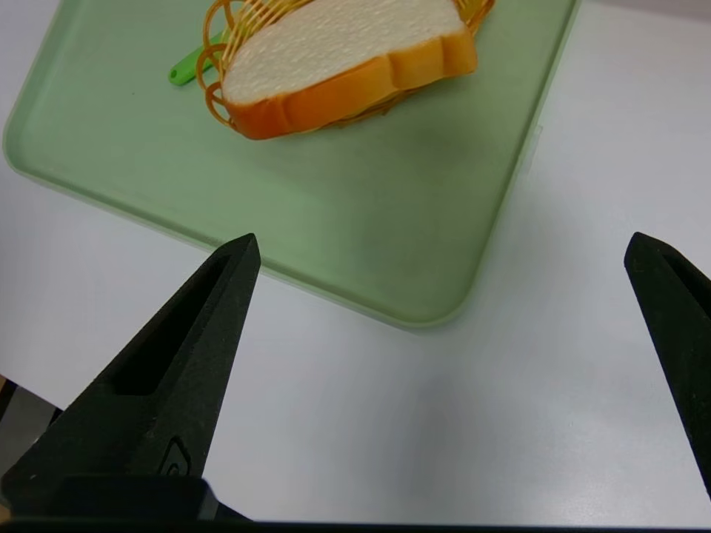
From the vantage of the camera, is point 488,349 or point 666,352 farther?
point 488,349

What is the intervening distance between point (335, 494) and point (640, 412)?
0.573ft

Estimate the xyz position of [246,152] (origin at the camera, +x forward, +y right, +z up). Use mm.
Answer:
(336, -74, 78)

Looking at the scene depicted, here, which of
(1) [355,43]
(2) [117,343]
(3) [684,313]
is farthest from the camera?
(2) [117,343]

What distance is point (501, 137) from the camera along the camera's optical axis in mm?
282

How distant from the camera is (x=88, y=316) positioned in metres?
0.357

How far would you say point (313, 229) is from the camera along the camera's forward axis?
0.310 metres

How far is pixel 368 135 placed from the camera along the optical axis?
30.9cm

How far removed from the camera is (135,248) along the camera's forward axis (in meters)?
0.354

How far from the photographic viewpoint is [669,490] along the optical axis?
226 millimetres

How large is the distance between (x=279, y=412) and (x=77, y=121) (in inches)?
10.90

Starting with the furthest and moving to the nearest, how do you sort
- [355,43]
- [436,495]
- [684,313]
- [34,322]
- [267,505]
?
1. [34,322]
2. [267,505]
3. [436,495]
4. [355,43]
5. [684,313]

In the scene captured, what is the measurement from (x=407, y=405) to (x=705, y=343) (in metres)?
0.210

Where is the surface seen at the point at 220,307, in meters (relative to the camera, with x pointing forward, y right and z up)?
(0.093, -0.025, -0.008)

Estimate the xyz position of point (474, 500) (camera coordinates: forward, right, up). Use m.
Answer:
(0.255, 0.065, -0.127)

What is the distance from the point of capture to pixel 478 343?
0.879 ft

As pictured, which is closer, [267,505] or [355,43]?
[355,43]

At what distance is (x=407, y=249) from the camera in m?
0.289

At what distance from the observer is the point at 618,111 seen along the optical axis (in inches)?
10.38

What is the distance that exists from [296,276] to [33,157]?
9.77 inches

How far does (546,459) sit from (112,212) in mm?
332

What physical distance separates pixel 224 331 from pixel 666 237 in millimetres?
246
